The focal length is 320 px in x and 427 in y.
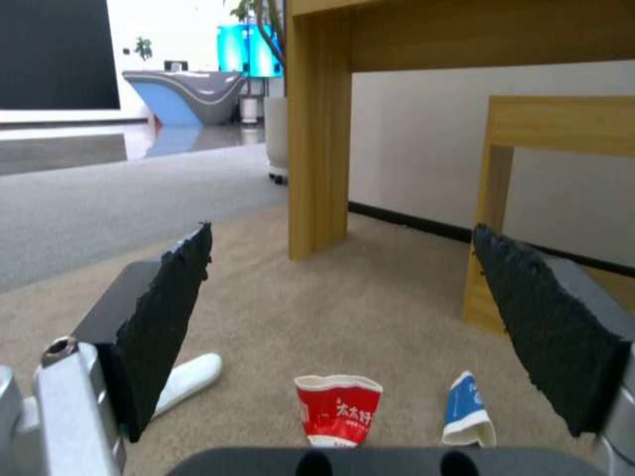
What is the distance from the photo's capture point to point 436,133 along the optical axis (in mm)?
1480

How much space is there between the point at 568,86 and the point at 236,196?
68.78 inches

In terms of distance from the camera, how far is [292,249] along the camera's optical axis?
1.29 meters

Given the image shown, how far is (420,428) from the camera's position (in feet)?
2.11

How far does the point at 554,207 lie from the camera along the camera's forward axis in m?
1.25

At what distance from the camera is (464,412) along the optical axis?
60.9 centimetres

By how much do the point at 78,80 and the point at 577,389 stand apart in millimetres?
7496

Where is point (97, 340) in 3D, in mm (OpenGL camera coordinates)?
(-48, -17, -69)

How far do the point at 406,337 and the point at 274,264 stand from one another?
57.6cm

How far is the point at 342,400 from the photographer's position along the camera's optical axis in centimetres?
59.8

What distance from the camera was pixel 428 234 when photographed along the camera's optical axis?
1549 mm

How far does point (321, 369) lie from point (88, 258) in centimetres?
107.2

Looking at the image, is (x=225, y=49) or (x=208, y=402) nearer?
(x=208, y=402)

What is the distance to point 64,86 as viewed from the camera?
5.62 meters

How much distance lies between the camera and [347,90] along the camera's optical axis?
54.32 inches

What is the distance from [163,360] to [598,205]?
151.7 cm

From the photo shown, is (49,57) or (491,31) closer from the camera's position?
(491,31)

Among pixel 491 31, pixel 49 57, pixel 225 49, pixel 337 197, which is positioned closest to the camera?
pixel 491 31

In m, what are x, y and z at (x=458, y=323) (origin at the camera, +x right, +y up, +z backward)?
(0.404, -0.190, -0.941)

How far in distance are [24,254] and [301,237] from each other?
113.9 cm

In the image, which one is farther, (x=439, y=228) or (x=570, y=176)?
(x=439, y=228)

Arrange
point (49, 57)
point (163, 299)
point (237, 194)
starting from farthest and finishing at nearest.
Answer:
point (49, 57) → point (237, 194) → point (163, 299)

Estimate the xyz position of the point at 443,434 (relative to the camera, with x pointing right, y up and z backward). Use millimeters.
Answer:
(243, -290, -630)
